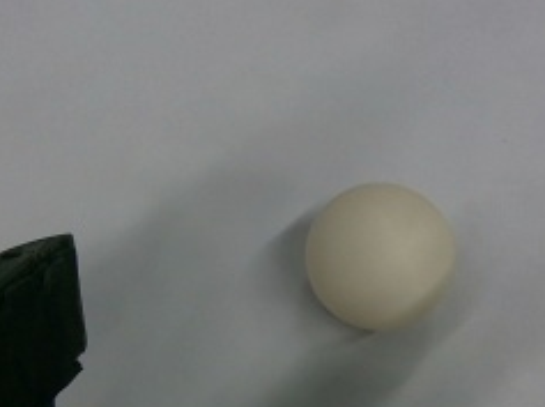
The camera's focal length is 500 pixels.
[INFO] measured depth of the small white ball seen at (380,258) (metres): 0.12
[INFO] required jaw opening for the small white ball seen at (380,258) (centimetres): 4
